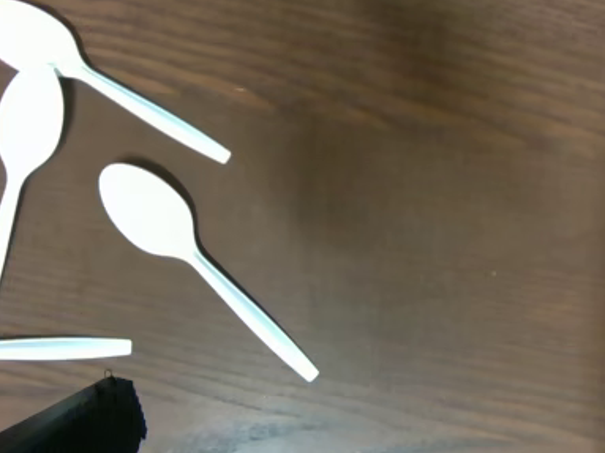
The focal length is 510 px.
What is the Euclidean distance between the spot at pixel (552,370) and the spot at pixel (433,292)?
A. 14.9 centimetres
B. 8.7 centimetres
B.
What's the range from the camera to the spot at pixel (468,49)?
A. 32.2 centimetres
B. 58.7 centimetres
A.
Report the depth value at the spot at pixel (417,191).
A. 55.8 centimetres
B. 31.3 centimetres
B.
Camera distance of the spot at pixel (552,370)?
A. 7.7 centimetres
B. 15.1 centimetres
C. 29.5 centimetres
C.
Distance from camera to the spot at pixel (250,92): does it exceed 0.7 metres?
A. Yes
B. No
B.
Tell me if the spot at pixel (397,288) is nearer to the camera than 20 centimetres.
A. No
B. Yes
A.
